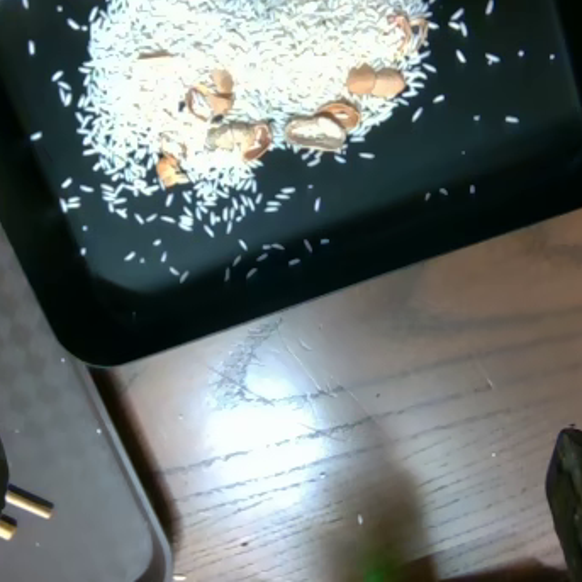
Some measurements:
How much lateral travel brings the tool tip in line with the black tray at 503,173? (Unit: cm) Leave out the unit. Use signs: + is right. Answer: +10.8
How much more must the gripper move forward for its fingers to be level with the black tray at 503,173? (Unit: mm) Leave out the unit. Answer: 182
